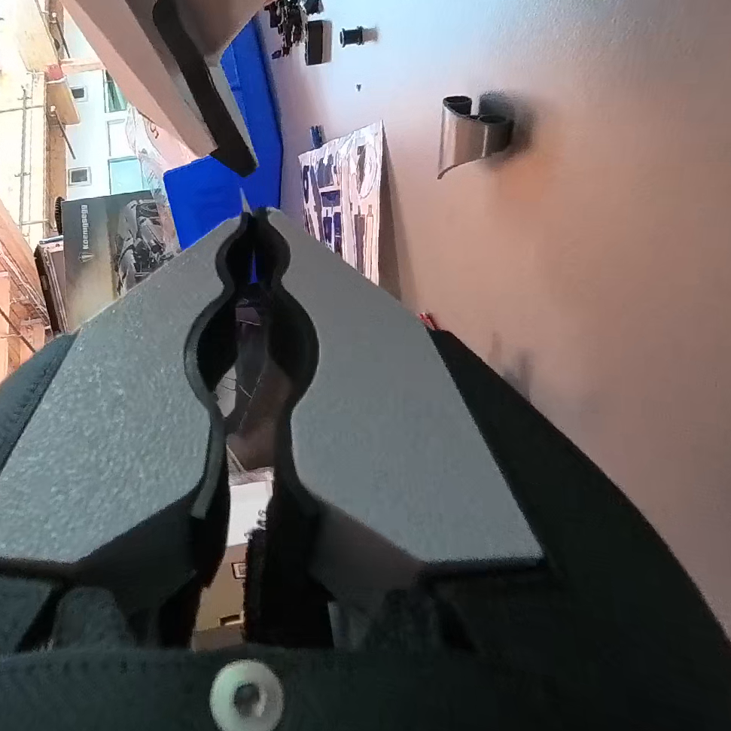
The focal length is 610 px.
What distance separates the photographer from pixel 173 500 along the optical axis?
0.227 feet

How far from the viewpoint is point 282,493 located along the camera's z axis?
0.076m

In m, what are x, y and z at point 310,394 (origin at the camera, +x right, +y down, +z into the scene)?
(-0.009, 0.004, 0.085)

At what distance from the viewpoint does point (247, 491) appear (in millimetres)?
722

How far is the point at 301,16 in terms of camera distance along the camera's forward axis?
33.1 cm

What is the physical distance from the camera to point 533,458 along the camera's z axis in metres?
0.082

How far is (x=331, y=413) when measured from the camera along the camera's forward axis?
3.27 inches

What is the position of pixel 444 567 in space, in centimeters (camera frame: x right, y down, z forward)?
(0.7, 2.0, 6.9)

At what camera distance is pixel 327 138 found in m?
0.333

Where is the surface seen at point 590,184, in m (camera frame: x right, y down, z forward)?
(0.042, -0.036, 0.125)

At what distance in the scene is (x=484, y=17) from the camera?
0.147 m

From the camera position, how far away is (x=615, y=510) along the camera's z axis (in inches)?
3.08
